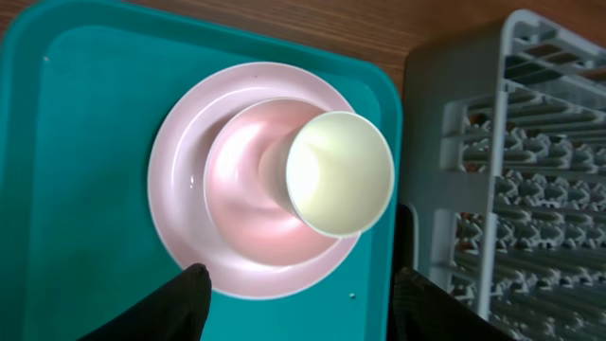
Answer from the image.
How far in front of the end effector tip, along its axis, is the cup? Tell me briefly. Roughly 16.6 cm.
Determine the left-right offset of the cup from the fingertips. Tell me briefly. 0.1 cm to the right to line up with the cup.
